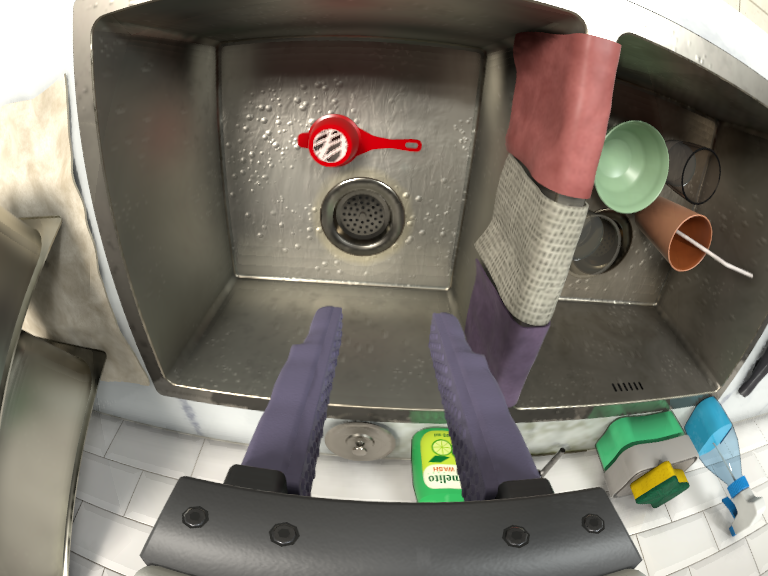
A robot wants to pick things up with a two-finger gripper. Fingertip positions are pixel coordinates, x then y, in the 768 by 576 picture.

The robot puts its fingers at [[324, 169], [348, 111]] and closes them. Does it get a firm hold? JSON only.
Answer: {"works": true}

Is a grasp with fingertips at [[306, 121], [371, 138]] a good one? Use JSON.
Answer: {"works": true}

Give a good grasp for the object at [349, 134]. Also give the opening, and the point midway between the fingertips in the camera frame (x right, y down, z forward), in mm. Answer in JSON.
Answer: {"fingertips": [[333, 173], [347, 107]], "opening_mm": 86, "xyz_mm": [-54, -181, 435]}

